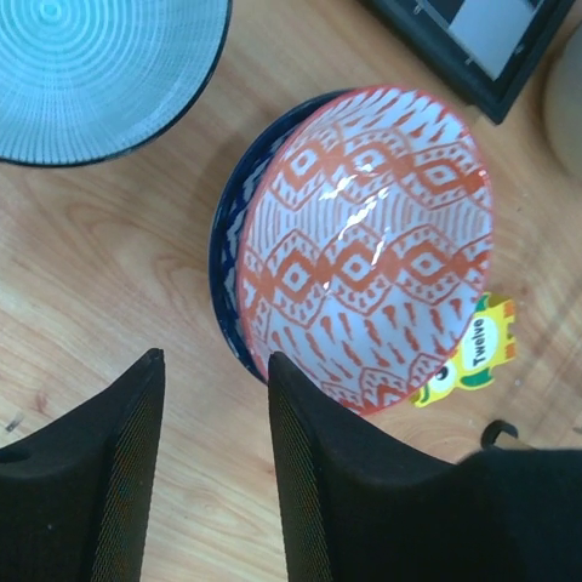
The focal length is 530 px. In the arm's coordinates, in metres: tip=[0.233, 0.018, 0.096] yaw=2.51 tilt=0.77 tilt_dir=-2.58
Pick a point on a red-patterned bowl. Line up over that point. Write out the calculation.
Red-patterned bowl: at (363, 267)
Going straight down, the gripper lands at: (149, 305)
Gap right in the picture ≈ 0.091 m
Gap up in the picture ≈ 0.017 m
Picture right, in the arm's axes = (cos(yaw), sin(yaw)) = (cos(2.51), sin(2.51)) = (-0.807, 0.590)
Picture up, in the arm's axes = (-sin(yaw), cos(yaw)) = (-0.590, -0.807)
Move = gap right × picture right + gap up × picture up = 0.091 × (-0.807, 0.590) + 0.017 × (-0.590, -0.807) = (-0.083, 0.040) m
Target = tip + move = (0.233, 0.018) + (-0.083, 0.040) = (0.150, 0.058) m
Distance to move = √((-0.083)² + 0.040²) = 0.092 m
Lined up before moving (within 0.02 m)? 0.092 ≥ 0.02, so no
